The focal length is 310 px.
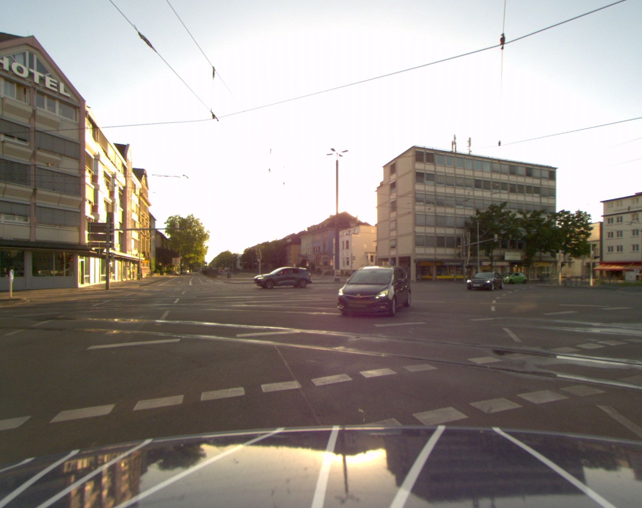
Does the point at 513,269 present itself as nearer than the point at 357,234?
Yes

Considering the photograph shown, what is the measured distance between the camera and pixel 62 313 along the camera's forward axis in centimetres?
1164

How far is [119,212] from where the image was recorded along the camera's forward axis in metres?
41.1

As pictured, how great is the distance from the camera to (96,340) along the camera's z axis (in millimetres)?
7323

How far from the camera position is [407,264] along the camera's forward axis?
4989 centimetres

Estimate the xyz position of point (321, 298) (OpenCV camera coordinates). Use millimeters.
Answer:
(78, 2513, 17341)

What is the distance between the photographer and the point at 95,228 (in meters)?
27.8

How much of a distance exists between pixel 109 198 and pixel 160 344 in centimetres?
3791

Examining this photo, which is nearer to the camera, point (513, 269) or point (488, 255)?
point (488, 255)

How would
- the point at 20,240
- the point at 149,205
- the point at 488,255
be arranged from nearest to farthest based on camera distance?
the point at 20,240 < the point at 488,255 < the point at 149,205

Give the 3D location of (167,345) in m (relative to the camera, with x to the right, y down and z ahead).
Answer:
(-3.24, 1.95, 6.74)

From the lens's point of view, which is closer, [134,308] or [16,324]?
[16,324]

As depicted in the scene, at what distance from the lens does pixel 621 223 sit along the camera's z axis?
57667 millimetres

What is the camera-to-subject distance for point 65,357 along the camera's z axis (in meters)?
5.99

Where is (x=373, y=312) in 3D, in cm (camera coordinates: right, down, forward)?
(172, 191, 985)

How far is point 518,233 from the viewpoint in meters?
40.8

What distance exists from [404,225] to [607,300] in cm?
3320

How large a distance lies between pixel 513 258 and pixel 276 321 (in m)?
49.7

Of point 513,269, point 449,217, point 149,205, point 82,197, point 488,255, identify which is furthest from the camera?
point 149,205

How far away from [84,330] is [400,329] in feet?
27.5

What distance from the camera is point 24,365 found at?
18.4ft

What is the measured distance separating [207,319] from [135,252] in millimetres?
50637

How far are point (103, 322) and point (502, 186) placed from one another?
182ft
